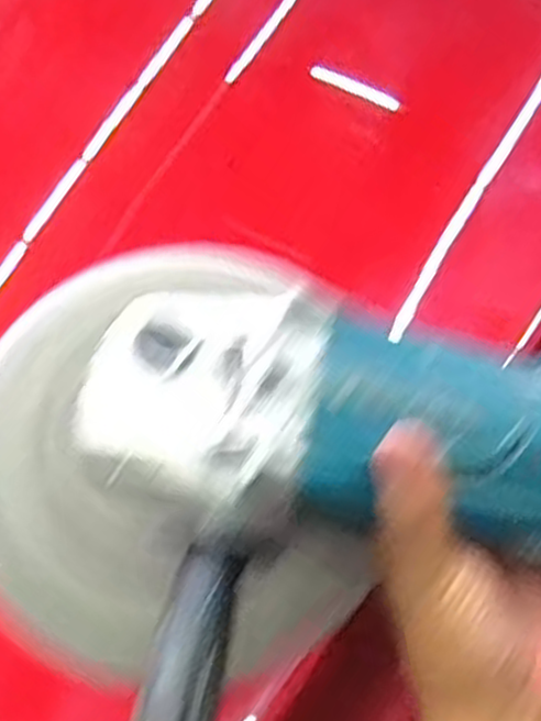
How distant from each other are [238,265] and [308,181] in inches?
16.85

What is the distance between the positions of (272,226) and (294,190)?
0.181ft

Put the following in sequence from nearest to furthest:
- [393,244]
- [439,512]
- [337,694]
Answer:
[439,512] → [337,694] → [393,244]

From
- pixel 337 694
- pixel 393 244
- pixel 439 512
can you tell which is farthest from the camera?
pixel 393 244

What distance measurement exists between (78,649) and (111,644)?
1.8 centimetres

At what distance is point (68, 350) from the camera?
1.477ft

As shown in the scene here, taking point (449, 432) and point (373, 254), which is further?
point (373, 254)

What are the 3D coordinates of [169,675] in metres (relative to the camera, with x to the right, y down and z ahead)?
(-0.039, 0.121, 0.318)

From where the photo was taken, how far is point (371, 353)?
0.336 m

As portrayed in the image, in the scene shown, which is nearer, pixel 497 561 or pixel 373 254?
pixel 497 561

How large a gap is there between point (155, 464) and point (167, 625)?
0.064 metres

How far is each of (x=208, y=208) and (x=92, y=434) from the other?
64.9cm

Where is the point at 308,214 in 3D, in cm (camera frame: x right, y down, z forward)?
(4.0, -15.1, 91.9)

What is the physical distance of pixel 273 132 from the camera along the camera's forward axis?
2.890ft

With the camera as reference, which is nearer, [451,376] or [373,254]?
[451,376]

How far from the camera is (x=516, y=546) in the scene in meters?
0.325

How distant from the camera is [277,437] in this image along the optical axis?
31.8cm

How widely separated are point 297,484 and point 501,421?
8.2 centimetres

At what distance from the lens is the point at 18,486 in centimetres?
42.5

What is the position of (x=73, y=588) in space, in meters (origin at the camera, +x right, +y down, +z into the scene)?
(-0.096, 0.112, 0.407)

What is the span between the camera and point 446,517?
315 millimetres

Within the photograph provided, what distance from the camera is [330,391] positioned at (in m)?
0.323

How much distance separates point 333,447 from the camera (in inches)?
12.50
